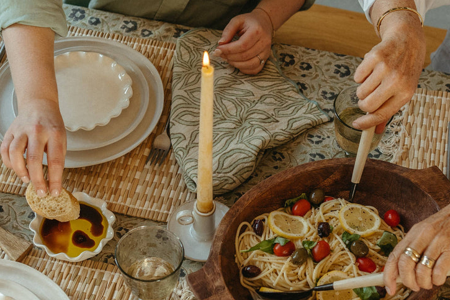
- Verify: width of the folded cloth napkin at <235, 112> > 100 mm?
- yes
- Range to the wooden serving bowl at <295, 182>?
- about 104.7 cm
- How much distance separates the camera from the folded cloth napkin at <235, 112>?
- about 117.6 cm
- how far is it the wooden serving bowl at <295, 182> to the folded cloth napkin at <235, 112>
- about 18.5 cm
